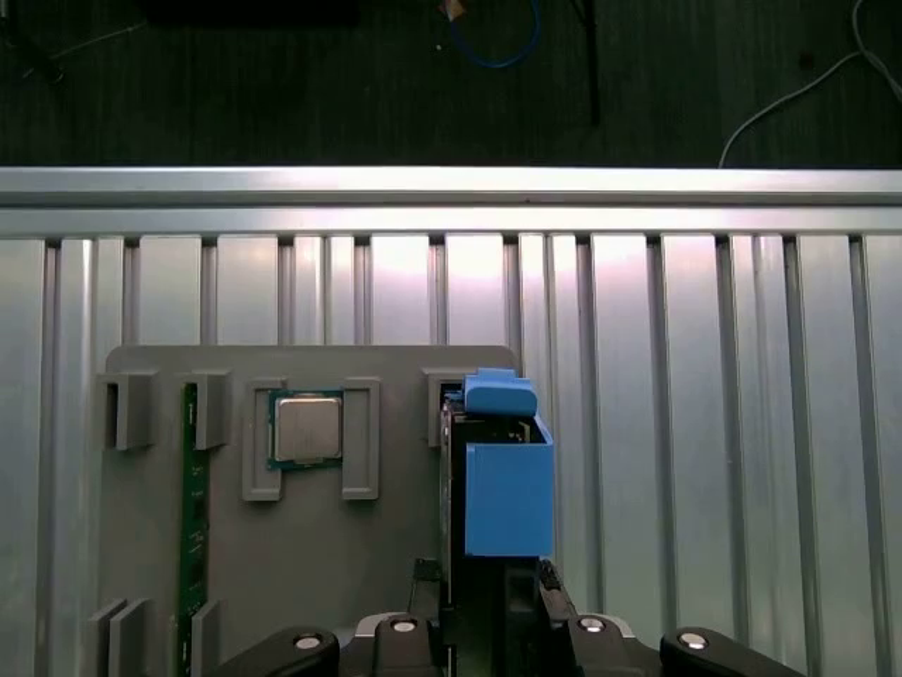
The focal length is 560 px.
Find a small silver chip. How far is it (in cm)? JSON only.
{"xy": [307, 422], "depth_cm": 26.9}
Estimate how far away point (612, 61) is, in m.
1.171
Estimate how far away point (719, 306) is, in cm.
31.2
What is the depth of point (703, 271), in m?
0.307
